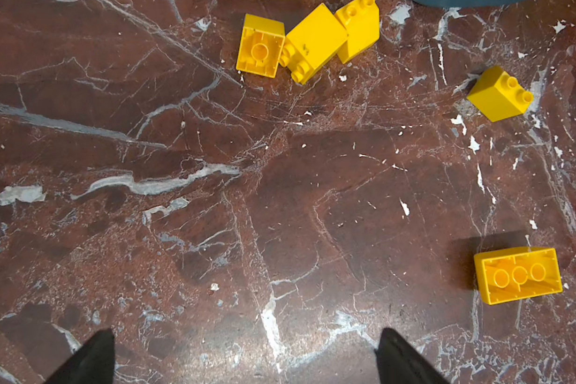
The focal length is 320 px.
1. If the robot turns its camera a little to the right, does the yellow square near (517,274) move toward the middle of the view?
yes
2. A graduated filter darkens the photo progressively toward its top edge. Which of the yellow brick near (498,96) or the yellow square gets darkened more?
the yellow brick
3. If the gripper swept sideways toward the yellow square, which of its sides, right or left, would the gripper reach last, as seen from the camera?
right
